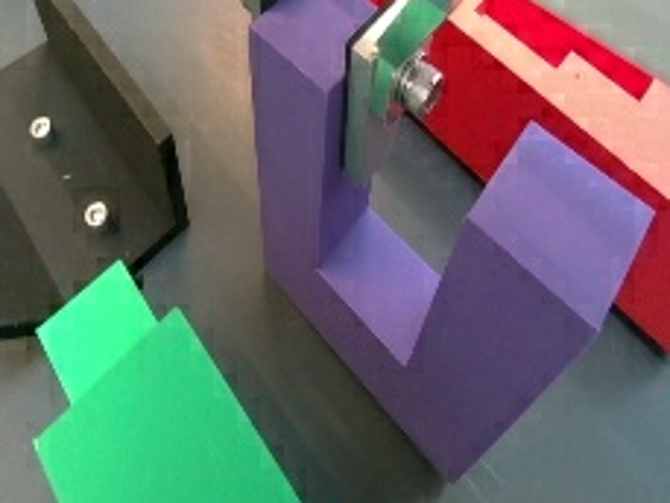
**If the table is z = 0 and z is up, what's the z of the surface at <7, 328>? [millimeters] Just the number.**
26

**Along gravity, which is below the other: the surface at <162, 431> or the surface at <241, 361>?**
surface at <241, 361>

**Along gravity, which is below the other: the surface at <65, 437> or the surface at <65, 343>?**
surface at <65, 343>

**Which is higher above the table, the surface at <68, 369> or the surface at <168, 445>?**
surface at <168, 445>

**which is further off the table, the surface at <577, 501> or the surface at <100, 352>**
surface at <100, 352>

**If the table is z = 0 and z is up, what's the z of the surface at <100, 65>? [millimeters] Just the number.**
49

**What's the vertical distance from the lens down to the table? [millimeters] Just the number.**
183

